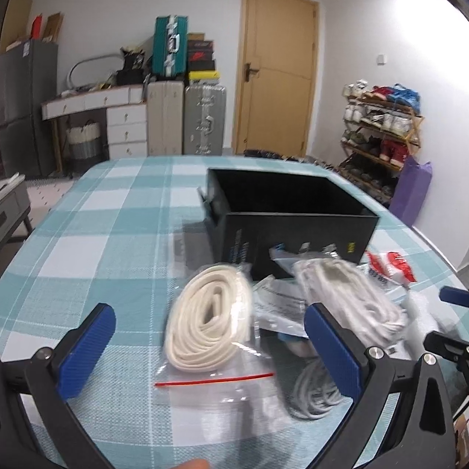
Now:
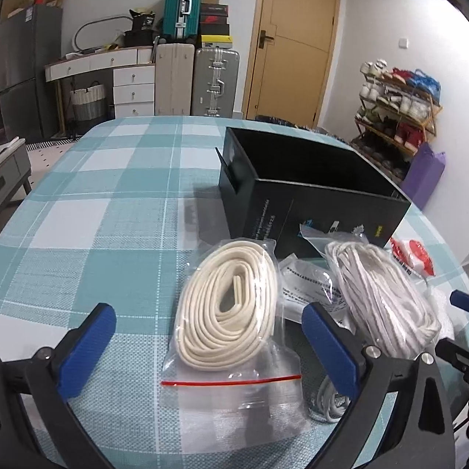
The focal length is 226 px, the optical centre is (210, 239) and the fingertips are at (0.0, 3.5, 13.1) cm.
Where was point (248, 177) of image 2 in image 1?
[223, 211]
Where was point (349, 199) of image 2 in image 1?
[318, 222]
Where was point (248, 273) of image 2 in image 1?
[225, 291]
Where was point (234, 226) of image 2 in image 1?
[216, 254]
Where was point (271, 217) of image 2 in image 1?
[245, 245]
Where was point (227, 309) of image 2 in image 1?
[208, 320]
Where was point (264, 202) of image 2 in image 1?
[236, 232]
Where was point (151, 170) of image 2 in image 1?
[145, 209]
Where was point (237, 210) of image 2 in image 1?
[217, 240]
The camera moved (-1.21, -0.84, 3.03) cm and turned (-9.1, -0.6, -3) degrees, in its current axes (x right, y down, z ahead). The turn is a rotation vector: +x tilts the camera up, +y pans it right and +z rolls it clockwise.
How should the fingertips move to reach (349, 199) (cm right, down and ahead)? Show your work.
In image 1: (318, 222)
Lens distortion: too large to triangulate
Depth ≈ 14.8 cm
Right of the camera ≈ 10.7 cm
Down from the camera ≈ -3.0 cm
Offset = (right, down, depth) - fingertips = (10.7, -3.0, 14.8) - (0.0, 3.5, 13.1) = (10.7, -6.5, 1.7) cm
Between the fingers? no
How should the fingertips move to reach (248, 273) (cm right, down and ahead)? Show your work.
In image 1: (225, 291)
Lens distortion: small
With the camera's turn undone = (225, 291) rotated by (9.1, 0.6, 3) degrees = (225, 255)
Disparity in x = 225 - 248 = -23 px
Pixels from centre = 225 - 210 = 15 px
Depth = (focal length × move right - pixels from centre × move ahead) / disparity = (226 × (-1.21) - 15 × 3.03) / (-23) = (-273.46 - 45.45) / (-23) = -318.91 / (-23) = 13.9 cm
Right of the camera = (x - centre x) × depth / focal length = (248 - 210) × 13.9 / 226 = 2.3 cm
Down from the camera = (y - centre y) × depth / focal length = (273 - 239) × 13.9 / 226 = 2.1 cm
Offset = (right, down, depth) - fingertips = (2.3, 2.1, 13.9) - (0.0, 3.5, 13.1) = (2.3, -1.4, 0.8) cm
Between the fingers? maybe
